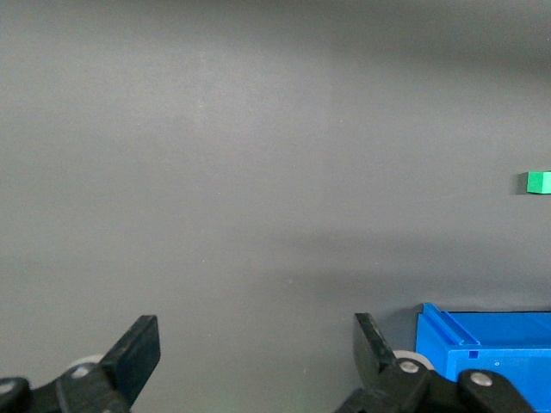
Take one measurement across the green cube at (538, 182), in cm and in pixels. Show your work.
Real span ≈ 3.6 cm
Opposite edges: (538, 171), (538, 193)
Apparent span = 193 - 171 = 22 px
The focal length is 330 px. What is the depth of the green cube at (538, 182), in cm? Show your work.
Depth = focal length · real span / apparent span = 330 · 3.6 / 22 = 54.0 cm
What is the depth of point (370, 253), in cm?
59.1
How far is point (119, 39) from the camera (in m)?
0.529
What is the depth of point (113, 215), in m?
0.576
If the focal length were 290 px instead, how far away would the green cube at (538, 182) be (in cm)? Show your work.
Depth = focal length · real span / apparent span = 290 · 3.6 / 22 = 47.5 cm
